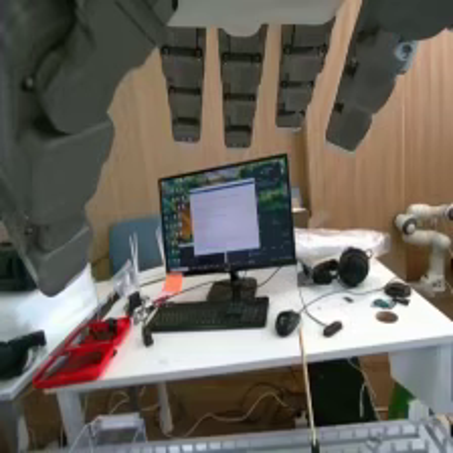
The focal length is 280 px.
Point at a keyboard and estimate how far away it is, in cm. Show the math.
Position in the image: (211, 314)
Edge pixels: (152, 319), (265, 312)
Size in pixels = sqrt((265 - 152)^2 + (319 - 312)^2) = 113 px
True size ≈ 42.9 cm
Distance from the camera = focal length * true size / size in pixels = 280 * 42.9 / 113 = 106.3 cm
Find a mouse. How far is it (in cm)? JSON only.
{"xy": [288, 322], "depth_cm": 85.1}
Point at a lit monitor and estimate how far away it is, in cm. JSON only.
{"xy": [227, 221], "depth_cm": 112.8}
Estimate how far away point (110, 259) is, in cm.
274.3
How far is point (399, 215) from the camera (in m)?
2.486
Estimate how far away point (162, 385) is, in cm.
177.8
